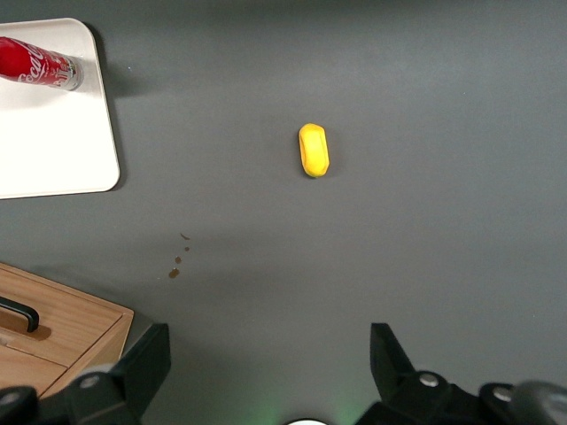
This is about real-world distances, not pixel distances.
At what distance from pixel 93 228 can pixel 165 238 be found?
128 millimetres

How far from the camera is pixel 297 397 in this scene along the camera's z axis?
66.9 cm

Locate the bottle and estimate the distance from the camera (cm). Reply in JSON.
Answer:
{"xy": [40, 64], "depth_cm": 44.9}

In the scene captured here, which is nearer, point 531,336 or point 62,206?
point 62,206

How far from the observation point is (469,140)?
549 mm

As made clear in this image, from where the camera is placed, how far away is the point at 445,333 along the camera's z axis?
2.069 ft

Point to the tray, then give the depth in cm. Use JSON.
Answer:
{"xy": [52, 132], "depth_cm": 55.9}

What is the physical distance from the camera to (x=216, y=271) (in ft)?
2.00

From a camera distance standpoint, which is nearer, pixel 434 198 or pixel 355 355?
pixel 434 198

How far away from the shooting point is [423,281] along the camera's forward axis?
607 mm

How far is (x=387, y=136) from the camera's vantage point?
0.55 meters

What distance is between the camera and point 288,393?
66.7 centimetres

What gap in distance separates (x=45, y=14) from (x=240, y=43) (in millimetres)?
301

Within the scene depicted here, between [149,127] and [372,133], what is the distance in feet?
1.19

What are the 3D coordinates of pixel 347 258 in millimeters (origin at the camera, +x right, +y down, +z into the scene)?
(105, 79, 600)

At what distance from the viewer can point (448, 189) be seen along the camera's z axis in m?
0.57

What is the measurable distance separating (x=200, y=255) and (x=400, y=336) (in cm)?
39.8

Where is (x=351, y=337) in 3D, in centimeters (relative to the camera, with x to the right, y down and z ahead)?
(11.9, 23.4, 63.6)

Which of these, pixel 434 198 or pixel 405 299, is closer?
pixel 434 198
